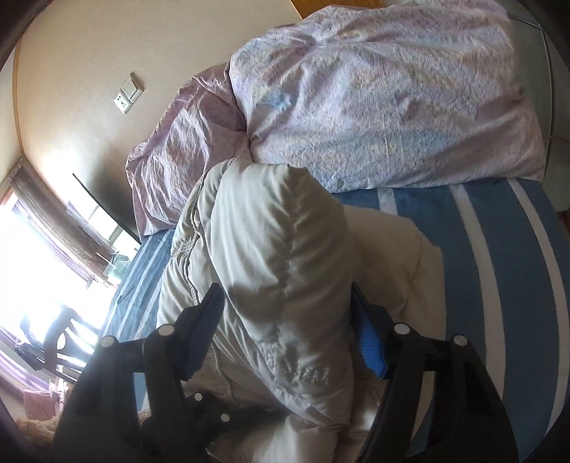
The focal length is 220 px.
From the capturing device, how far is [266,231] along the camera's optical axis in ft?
0.335

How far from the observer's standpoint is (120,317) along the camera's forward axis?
0.496 metres

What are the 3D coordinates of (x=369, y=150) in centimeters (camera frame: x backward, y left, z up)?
(-29.0, -12.7, 12.2)

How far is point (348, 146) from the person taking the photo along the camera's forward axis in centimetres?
30.2

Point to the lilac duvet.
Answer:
[374,100]

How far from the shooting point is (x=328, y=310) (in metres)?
0.097

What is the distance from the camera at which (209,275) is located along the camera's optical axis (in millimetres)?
129

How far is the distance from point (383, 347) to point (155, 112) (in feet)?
2.572

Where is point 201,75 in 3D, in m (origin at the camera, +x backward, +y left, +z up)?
(-0.362, 0.182, 0.346)

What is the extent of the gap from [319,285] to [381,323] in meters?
0.033

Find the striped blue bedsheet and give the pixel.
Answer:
(499, 256)

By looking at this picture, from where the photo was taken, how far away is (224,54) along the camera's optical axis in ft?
1.206

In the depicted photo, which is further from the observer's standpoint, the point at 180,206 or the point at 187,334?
the point at 180,206

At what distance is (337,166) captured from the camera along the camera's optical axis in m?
0.332

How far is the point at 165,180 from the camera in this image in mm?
530

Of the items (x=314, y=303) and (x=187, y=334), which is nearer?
(x=187, y=334)

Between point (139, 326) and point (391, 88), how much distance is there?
2.275 feet

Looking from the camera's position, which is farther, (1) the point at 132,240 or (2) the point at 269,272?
(1) the point at 132,240

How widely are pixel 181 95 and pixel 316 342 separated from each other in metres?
0.549
